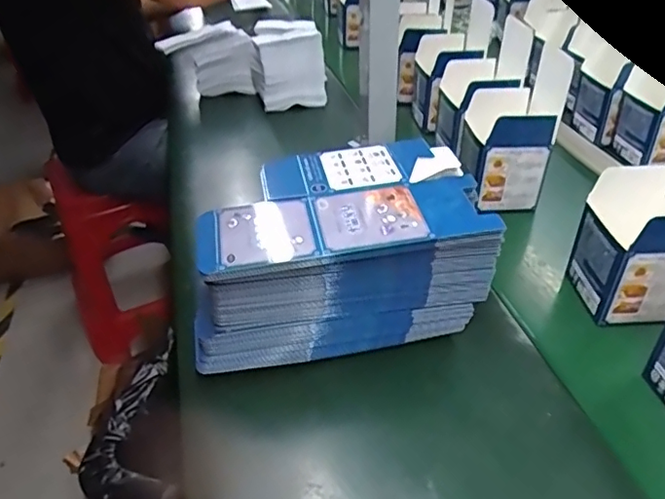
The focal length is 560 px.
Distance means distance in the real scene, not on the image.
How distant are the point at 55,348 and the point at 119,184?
1.640 ft

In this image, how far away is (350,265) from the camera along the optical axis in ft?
1.444

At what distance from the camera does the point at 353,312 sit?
47.5cm

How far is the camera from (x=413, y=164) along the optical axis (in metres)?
0.509

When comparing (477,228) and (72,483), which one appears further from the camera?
(72,483)

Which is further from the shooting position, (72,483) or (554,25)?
(72,483)

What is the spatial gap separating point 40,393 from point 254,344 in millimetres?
1069

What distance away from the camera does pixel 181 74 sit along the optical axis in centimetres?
90.8

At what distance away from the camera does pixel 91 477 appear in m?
0.643

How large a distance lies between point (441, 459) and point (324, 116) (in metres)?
0.595

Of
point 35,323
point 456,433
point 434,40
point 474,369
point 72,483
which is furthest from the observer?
point 35,323

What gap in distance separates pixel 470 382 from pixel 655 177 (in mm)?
256

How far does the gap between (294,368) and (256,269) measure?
11.1 cm

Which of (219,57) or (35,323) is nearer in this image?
(219,57)

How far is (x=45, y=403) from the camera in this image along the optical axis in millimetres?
1299

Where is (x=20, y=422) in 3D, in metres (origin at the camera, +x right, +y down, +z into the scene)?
(-0.711, 0.395, 1.271)

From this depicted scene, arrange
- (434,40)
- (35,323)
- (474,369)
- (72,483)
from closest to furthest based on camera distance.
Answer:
1. (474,369)
2. (434,40)
3. (72,483)
4. (35,323)

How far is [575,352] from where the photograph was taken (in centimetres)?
53.4

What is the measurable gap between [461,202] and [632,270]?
0.549 feet

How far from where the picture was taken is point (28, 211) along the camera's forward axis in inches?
62.04

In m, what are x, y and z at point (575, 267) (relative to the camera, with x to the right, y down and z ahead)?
(0.242, 0.018, 0.553)

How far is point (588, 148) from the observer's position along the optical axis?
776 mm

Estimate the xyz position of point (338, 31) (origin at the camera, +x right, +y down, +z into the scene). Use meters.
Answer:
(0.012, -0.449, 1.148)
